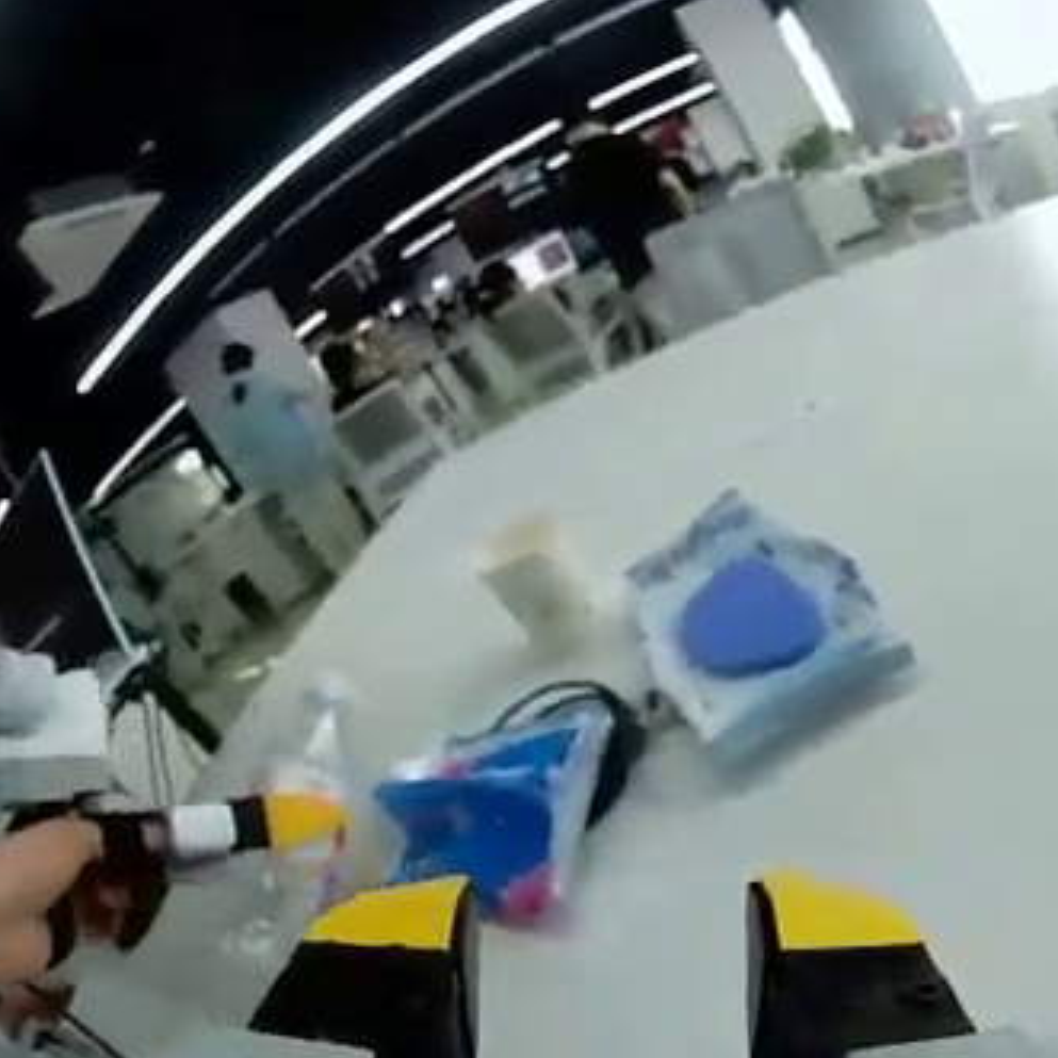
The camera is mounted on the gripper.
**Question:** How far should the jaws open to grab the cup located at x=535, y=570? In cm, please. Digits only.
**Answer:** 6.0

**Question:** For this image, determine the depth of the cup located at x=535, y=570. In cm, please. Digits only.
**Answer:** 43.2

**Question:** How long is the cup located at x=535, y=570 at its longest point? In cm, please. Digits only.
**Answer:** 9.3

